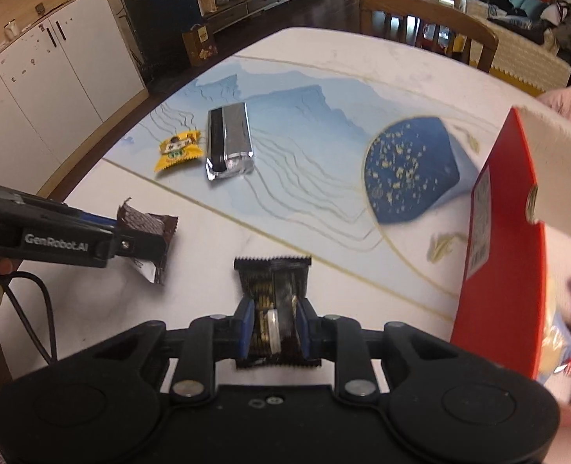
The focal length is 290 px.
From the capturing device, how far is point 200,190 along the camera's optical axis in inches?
11.14

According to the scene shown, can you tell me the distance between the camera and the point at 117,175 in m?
0.313

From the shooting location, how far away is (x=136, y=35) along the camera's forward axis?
158.5 centimetres

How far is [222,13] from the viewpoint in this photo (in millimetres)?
1979

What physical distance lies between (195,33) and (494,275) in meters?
2.359

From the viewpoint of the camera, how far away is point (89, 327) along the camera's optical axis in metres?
0.213

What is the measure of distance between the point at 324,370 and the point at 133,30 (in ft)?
7.793

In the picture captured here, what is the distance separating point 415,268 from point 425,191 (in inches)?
3.36

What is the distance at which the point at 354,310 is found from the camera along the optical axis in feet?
0.682

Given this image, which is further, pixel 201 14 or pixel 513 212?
pixel 201 14

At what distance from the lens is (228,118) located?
30.9 centimetres

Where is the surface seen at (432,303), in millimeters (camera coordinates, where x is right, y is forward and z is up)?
(115, 203, -55)

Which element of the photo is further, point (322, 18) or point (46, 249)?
point (322, 18)

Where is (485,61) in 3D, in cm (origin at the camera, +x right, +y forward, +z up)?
(60.6, 61.0, 51.3)

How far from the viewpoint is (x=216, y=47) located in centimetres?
212.3

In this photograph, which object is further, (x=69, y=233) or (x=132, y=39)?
(x=132, y=39)

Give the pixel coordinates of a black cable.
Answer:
(33, 307)

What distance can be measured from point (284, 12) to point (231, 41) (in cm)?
98.7
